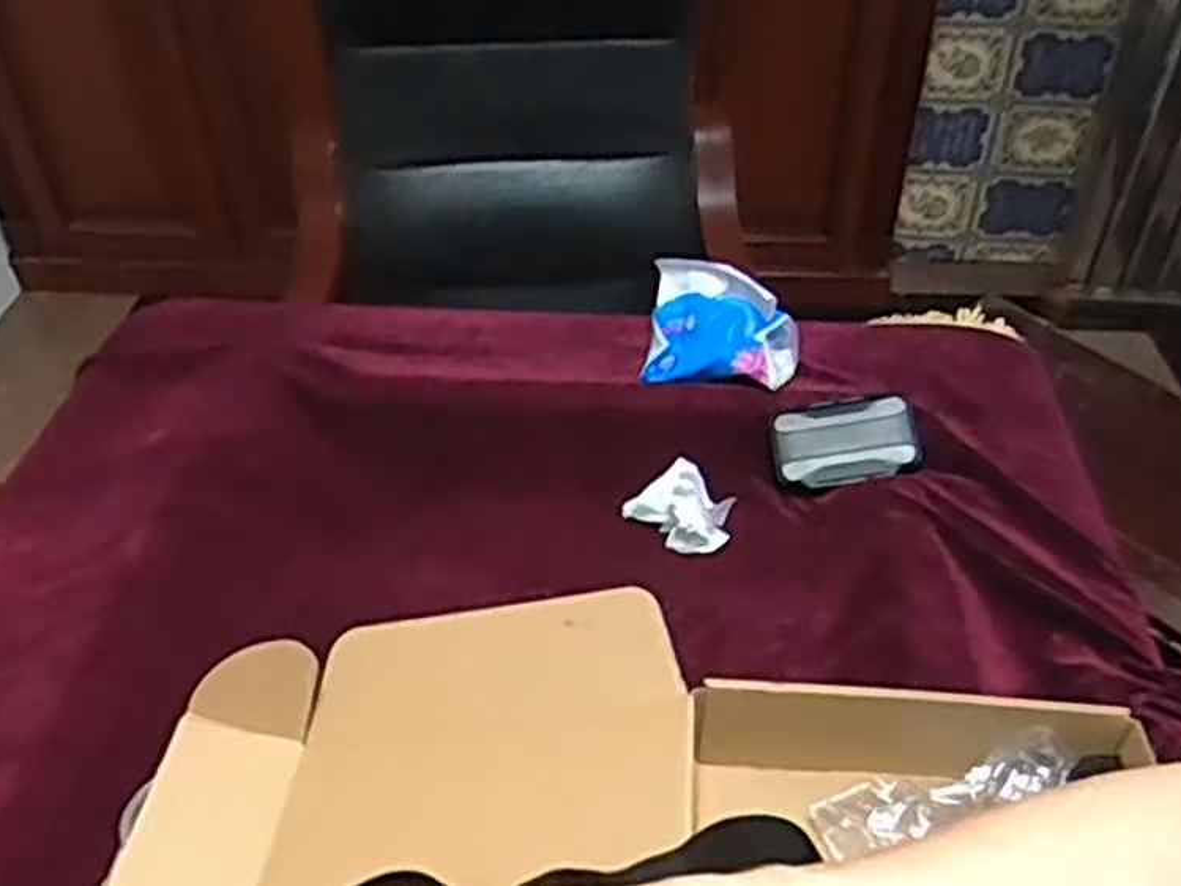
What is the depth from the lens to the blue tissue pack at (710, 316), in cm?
100.4
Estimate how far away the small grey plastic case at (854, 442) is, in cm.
93.3
